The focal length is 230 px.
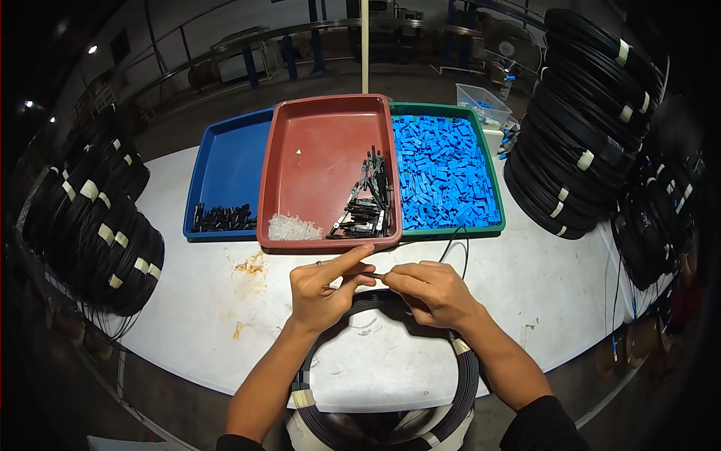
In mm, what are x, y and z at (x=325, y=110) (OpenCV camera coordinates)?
(-82, -289, 513)

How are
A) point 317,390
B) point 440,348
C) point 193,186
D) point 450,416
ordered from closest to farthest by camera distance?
1. point 450,416
2. point 317,390
3. point 440,348
4. point 193,186

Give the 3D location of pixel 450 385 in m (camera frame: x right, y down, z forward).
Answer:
(0.139, 0.237, 0.269)

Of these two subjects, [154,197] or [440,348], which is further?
[154,197]

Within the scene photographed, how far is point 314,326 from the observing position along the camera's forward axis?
25.4 centimetres

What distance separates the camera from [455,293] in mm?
250

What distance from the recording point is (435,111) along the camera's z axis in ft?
1.627

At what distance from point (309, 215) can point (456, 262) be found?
0.977 ft

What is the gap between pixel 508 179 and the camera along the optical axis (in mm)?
506

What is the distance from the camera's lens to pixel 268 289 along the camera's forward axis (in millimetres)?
382

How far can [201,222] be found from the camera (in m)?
0.453

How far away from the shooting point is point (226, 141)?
1.684ft

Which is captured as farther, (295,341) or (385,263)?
(385,263)

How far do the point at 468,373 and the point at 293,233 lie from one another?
38.0cm

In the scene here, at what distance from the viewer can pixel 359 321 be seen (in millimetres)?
347

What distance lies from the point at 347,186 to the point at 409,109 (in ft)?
0.829

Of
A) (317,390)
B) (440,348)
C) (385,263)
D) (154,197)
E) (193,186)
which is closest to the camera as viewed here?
(317,390)

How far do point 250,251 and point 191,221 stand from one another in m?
0.194

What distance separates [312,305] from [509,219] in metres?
0.458

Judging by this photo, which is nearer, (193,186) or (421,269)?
(421,269)

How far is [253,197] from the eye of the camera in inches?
18.61

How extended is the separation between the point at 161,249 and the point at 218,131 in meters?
0.356

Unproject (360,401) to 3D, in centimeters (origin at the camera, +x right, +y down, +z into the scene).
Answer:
(0.3, 25.1, 26.5)
